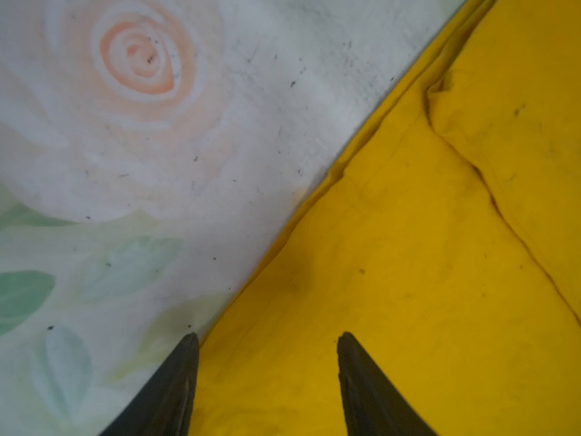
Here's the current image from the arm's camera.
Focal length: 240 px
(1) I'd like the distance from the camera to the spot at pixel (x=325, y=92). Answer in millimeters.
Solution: 111
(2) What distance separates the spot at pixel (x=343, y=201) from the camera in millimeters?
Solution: 116
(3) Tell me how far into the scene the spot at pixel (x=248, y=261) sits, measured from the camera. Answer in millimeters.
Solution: 108
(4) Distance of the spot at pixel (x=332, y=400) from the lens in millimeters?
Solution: 132
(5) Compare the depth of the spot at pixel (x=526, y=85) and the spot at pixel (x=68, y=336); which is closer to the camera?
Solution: spot at pixel (x=68, y=336)
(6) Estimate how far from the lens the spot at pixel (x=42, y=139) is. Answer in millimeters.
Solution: 76
